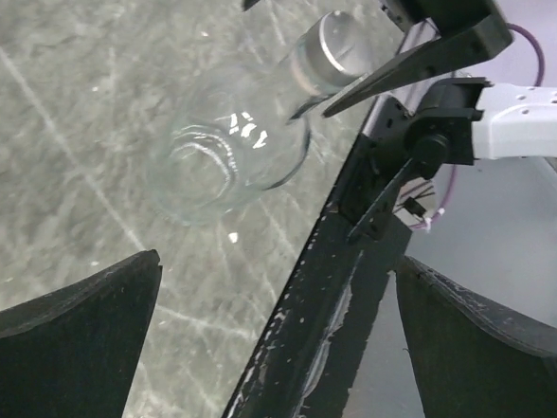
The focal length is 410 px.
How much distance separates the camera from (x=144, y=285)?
0.14 metres

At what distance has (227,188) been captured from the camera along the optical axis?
406 mm

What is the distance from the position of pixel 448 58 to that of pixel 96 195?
28.8 cm

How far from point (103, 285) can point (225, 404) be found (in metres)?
0.30

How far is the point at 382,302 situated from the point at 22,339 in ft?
1.45

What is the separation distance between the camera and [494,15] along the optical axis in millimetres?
218

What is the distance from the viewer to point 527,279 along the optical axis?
63.8 centimetres

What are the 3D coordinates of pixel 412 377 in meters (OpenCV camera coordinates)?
(0.159, 0.200, 0.473)

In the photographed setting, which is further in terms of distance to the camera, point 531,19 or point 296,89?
point 531,19

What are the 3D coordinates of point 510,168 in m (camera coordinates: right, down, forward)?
(0.396, -0.070, 0.681)

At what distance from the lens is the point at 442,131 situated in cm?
40.0

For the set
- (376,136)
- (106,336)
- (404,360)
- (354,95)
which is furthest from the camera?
(376,136)

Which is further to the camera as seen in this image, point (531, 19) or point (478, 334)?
point (531, 19)

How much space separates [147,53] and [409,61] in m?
0.26

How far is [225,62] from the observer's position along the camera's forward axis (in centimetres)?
44.3

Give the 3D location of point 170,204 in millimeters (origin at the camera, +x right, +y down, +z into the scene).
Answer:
(-99, -4, 378)

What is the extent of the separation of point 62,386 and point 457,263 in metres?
0.56

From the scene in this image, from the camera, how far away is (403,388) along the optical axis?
462 mm

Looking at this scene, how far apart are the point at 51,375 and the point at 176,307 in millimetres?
285

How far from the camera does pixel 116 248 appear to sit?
0.35m

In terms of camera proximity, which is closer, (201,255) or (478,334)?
(478,334)

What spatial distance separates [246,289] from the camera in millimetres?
397

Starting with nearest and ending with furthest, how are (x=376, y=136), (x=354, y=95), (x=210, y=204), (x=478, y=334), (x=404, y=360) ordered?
(x=478, y=334)
(x=354, y=95)
(x=210, y=204)
(x=404, y=360)
(x=376, y=136)
